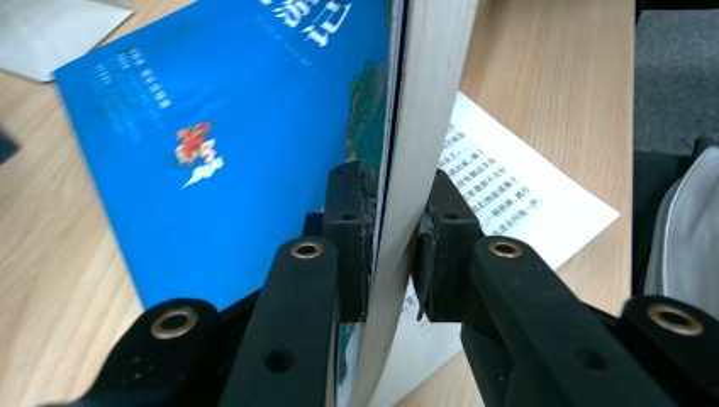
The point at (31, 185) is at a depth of 204 millimeters.
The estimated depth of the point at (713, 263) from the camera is 175 millimeters.
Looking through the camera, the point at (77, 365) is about 154 millimeters away.
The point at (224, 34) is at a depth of 205 millimeters.
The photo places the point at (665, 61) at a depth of 977 millimeters.
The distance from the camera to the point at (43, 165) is 211 millimeters.
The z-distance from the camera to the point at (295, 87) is 178 millimeters.
